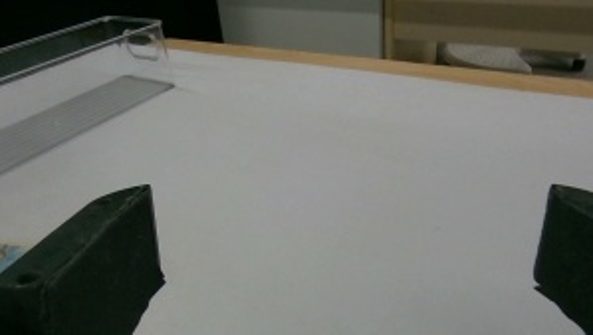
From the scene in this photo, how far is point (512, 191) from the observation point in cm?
27.7

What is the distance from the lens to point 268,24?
1.767 m

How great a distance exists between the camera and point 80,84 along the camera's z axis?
0.417 m

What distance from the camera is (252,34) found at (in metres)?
1.834

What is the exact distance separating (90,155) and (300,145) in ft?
0.614

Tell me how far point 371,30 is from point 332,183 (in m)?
1.362

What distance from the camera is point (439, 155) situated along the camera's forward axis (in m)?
0.323

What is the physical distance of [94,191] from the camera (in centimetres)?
33.3

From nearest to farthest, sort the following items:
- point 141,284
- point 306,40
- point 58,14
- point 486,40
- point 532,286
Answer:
point 141,284, point 532,286, point 58,14, point 486,40, point 306,40

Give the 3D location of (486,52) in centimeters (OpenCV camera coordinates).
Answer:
(85.3, -51.5, 191.1)

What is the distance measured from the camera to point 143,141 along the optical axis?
394 millimetres

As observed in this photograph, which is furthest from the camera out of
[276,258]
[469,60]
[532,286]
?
[469,60]

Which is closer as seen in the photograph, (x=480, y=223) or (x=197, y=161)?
(x=480, y=223)

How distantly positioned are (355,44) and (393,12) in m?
0.174

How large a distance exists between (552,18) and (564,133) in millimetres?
1167

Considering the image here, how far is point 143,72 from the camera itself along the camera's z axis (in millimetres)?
470

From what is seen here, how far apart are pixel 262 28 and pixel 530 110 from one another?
1.559m

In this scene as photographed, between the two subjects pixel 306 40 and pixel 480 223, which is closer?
pixel 480 223

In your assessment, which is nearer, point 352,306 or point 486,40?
point 352,306

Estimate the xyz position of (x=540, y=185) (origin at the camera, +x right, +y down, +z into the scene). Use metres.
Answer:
(0.161, 0.012, 0.279)

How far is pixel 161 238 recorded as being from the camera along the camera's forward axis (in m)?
0.277

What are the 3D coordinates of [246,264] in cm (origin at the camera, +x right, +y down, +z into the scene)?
(-2.9, 5.6, 25.0)

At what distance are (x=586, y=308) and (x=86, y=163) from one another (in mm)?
377
